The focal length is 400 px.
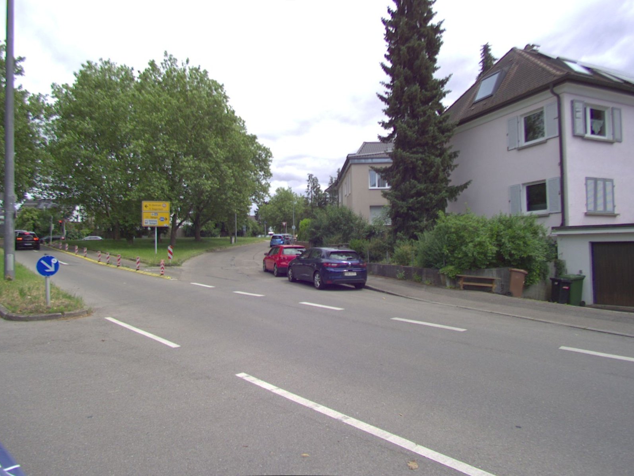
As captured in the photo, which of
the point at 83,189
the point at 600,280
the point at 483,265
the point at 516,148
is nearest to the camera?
the point at 483,265

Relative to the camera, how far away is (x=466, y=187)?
61.1ft

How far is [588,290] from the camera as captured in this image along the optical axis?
1422 centimetres

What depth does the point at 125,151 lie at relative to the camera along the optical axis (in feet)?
106

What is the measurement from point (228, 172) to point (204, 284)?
915 inches

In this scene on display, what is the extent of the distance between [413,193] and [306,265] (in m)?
6.46

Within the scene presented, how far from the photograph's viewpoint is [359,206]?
3116 cm

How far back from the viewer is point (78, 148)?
34.9 m

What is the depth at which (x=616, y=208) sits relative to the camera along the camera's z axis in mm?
16235

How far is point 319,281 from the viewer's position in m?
13.5

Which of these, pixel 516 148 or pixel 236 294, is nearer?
pixel 236 294

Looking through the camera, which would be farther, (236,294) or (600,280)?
(600,280)

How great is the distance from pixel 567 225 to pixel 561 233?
2.79ft

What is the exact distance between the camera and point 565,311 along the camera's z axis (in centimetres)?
944

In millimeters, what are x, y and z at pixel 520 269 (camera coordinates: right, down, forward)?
(6708, 1014, 13517)

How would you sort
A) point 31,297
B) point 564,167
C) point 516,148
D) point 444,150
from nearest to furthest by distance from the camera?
1. point 31,297
2. point 564,167
3. point 516,148
4. point 444,150

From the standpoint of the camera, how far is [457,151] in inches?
747

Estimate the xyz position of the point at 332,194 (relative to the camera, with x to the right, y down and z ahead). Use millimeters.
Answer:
(1809, -4956, 46944)

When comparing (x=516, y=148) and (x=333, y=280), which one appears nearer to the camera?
(x=333, y=280)

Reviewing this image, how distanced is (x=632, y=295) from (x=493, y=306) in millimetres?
6422

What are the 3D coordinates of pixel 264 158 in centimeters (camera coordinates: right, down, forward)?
(-761, -1115, 5709)

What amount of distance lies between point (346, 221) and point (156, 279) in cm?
1173

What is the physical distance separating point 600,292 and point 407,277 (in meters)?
6.39
